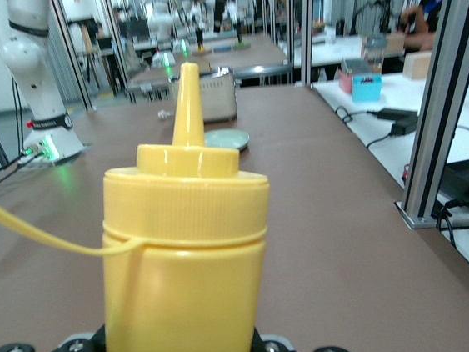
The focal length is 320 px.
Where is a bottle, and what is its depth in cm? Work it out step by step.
Pixel: (181, 294)
Edges: (104, 230), (264, 233)
Span in the image = √((264 − 104)² + (233 − 230)²) = 160 px
True span ≈ 5.0 cm
Distance = focal length × true span / span in the image = 320 × 5.0 / 160 = 10.0 cm
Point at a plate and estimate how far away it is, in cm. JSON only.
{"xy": [219, 138], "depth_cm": 106.9}
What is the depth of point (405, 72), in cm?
150.9
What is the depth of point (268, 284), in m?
0.51
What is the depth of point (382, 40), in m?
1.40
